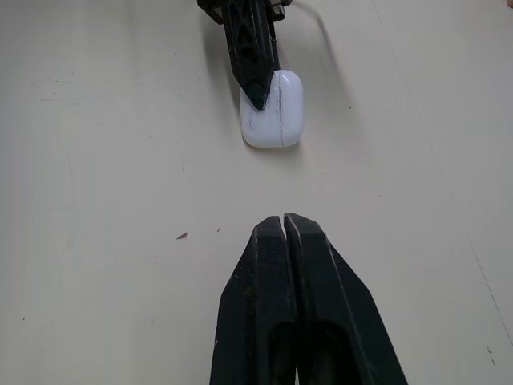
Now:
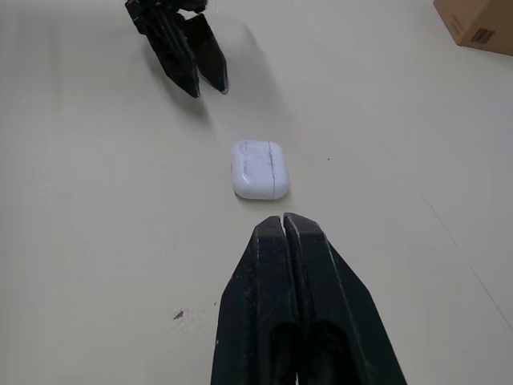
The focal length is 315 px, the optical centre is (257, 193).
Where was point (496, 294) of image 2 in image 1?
[493, 268]
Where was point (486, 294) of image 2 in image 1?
[485, 267]
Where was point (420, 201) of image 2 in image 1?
[441, 170]
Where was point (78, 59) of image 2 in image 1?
out of view
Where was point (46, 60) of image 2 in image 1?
out of view
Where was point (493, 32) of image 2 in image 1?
out of view
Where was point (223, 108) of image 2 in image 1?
hidden
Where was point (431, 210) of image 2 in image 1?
[450, 180]
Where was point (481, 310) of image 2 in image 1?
[477, 280]
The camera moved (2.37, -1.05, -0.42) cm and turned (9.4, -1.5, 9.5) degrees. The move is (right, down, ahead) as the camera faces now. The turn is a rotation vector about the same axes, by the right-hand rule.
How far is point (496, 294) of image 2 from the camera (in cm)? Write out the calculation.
Match in image 1: (493, 268)
Lens distortion: small
With the camera's turn undone = (493, 268) rotated by (-9.4, 1.5, -9.5) degrees = (531, 283)
Parallax in x = 531 - 496 = 35 px
Pixels from centre = 531 - 257 = 274 px
Depth = (focal length × move right - pixels from centre × move ahead) / parallax = (315 × 2.37 - 274 × (-0.42)) / 35 = (746.55 - (-115.08)) / 35 = 861.63 / 35 = 24.6 cm
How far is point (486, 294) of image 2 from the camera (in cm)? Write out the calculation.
Match in image 1: (485, 267)
Lens distortion: small
With the camera's turn undone = (485, 267) rotated by (-9.4, 1.5, -9.5) degrees = (523, 283)
Parallax in x = 523 - 486 = 37 px
Pixels from centre = 523 - 257 = 266 px
Depth = (focal length × move right - pixels from centre × move ahead) / parallax = (315 × 2.37 - 266 × (-0.42)) / 37 = (746.55 - (-111.72)) / 37 = 858.27 / 37 = 23.2 cm
